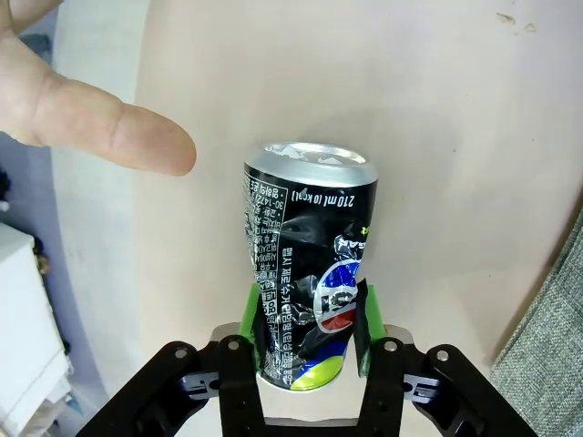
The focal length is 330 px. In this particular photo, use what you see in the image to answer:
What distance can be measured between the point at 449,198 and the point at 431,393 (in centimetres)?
9.3

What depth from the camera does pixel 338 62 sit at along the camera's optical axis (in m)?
0.13

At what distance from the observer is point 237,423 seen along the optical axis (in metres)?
0.07

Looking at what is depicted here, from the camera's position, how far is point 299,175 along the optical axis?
0.343ft

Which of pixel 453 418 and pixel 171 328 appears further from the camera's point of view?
pixel 171 328

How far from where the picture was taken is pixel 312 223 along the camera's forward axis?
11.0 centimetres

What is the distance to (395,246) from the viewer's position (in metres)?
0.16

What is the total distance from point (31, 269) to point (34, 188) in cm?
42.2

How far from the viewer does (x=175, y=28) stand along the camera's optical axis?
13.4 cm

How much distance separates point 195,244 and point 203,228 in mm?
13

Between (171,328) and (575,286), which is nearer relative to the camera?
(575,286)

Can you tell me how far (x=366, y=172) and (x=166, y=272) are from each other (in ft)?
0.47

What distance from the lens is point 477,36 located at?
116 millimetres

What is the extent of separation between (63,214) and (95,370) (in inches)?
48.08

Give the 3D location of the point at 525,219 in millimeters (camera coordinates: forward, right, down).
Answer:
(145, 120, -2)

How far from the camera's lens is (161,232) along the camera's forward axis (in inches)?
7.18

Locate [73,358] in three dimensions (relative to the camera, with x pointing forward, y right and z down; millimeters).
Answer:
(1797, -1557, 943)

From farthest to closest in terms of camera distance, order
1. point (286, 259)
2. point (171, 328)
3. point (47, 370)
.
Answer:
point (47, 370) > point (171, 328) > point (286, 259)

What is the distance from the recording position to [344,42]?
12.8 centimetres

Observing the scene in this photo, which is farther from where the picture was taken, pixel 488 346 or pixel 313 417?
pixel 313 417

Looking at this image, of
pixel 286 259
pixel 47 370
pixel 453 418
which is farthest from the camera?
pixel 47 370

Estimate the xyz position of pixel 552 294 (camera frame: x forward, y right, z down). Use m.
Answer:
(0.142, 0.143, 0.040)

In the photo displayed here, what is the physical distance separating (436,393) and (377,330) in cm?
3.3
